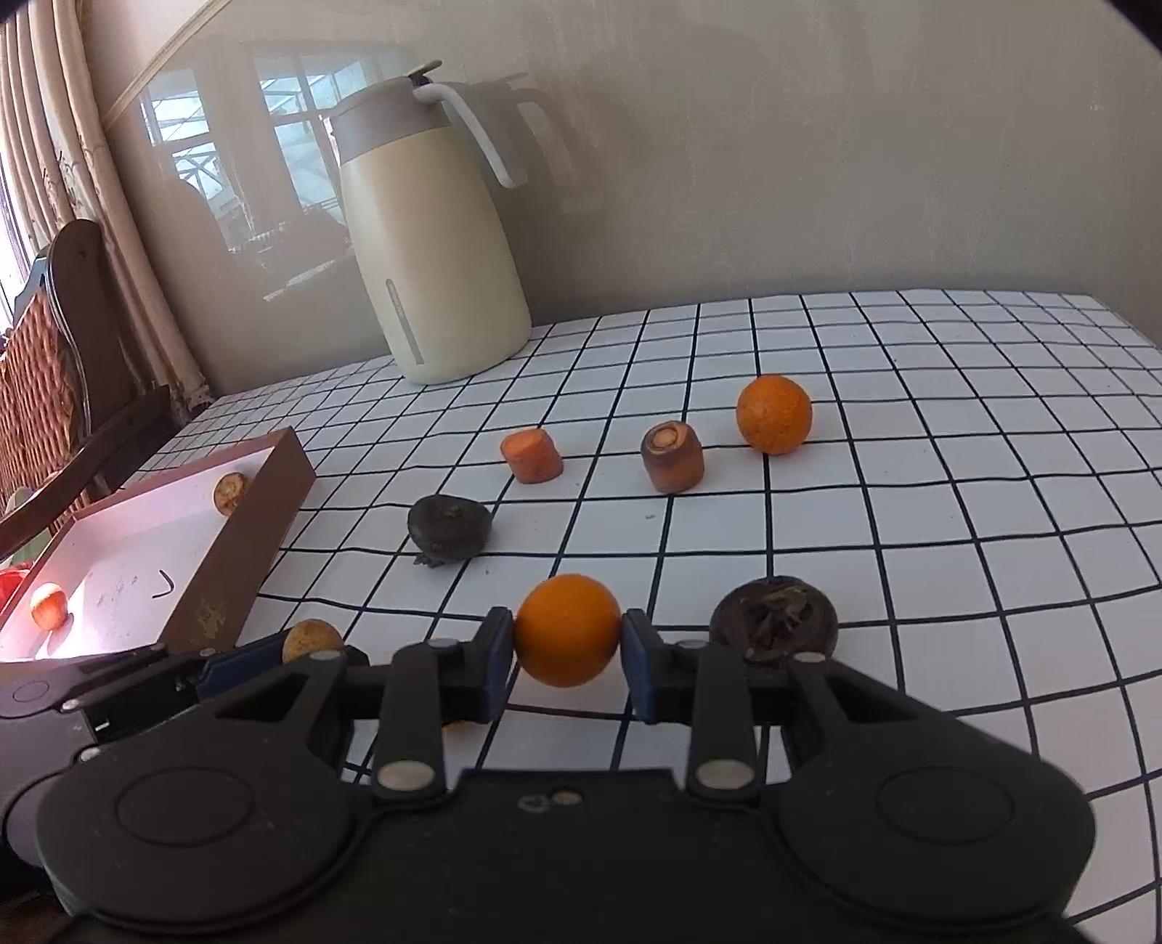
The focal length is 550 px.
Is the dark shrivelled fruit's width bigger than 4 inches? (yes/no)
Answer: No
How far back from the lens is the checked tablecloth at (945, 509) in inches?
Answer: 7.9 inches
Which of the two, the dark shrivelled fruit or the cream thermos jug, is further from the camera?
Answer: The cream thermos jug
